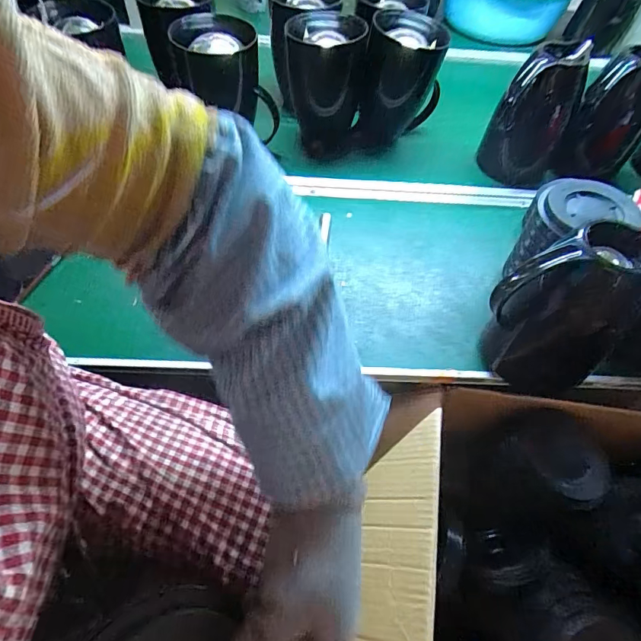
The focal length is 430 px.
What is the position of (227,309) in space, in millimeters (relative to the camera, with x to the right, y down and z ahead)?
(-53, -6, 242)

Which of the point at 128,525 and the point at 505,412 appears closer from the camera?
the point at 128,525

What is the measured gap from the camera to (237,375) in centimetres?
25.1

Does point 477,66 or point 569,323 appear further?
point 477,66

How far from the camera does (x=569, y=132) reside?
754 mm

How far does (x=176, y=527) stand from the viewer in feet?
1.06

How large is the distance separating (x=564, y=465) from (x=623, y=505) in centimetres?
7.5

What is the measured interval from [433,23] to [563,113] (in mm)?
273

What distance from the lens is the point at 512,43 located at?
45.03 inches

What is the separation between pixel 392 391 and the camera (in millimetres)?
577

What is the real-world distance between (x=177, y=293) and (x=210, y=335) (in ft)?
0.10

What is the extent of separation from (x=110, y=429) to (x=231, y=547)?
143 mm

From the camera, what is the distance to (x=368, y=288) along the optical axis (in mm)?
616

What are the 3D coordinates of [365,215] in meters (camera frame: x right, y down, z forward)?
(0.073, -0.171, 0.700)

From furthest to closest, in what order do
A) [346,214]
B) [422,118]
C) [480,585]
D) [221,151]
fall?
[422,118]
[346,214]
[480,585]
[221,151]

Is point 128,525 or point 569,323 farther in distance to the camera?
point 569,323

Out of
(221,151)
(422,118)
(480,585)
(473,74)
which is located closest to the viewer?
(221,151)

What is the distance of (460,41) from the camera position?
108.6cm

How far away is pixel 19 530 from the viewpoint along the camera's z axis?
0.20m

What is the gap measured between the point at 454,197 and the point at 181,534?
25.63 inches

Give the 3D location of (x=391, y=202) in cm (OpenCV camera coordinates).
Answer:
(12.0, -19.8, 72.1)

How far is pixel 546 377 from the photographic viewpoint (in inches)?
21.23

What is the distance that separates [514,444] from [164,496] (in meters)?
0.44
